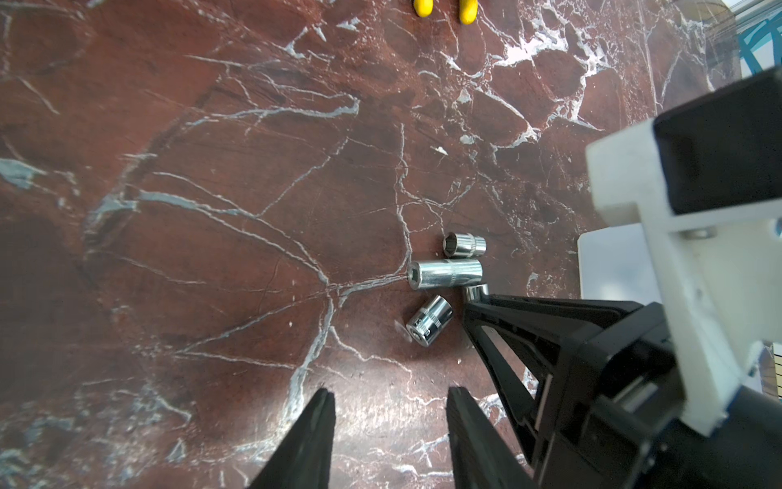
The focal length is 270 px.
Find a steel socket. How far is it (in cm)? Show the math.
Location: (433, 316)
Endpoints: (418, 309), (441, 330)
Apparent size = √((441 - 418)² + (330 - 309)²) = 31 px
Real size ≈ 1.7 cm
Distance from the camera = focal length × real size / apparent size = 270 × 1.7 / 31 = 14.8 cm
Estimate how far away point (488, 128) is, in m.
0.217
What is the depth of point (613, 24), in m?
0.314
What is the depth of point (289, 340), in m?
0.143
